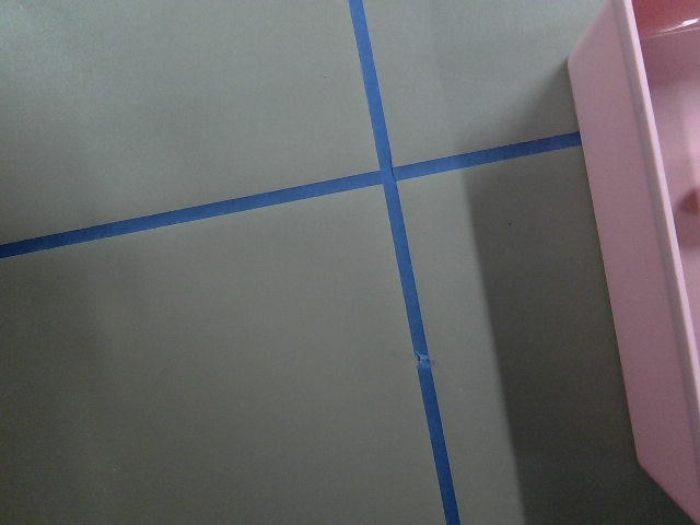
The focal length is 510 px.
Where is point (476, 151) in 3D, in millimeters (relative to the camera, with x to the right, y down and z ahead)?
(90, -81, 363)

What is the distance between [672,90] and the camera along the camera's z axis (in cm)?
35.2

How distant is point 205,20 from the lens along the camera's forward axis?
37.0 cm

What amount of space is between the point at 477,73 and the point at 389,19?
74 mm

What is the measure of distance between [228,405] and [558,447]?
239 mm

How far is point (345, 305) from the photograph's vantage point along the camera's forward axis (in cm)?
36.8

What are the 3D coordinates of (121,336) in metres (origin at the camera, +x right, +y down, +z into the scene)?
(-0.169, 0.052, 0.377)

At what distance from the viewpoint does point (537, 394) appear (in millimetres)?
362

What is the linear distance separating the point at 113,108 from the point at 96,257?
0.110 m

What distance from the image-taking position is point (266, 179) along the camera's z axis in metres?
0.370

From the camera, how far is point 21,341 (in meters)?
0.380

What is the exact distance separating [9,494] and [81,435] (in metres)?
0.074

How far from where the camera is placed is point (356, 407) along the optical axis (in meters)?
0.368

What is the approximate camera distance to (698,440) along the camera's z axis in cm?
26.2

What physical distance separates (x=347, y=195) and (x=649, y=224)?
0.190m

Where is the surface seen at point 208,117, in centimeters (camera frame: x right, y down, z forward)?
(-10.4, -10.8, 37.1)

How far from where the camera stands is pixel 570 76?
35.5 cm

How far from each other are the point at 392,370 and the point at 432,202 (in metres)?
0.124
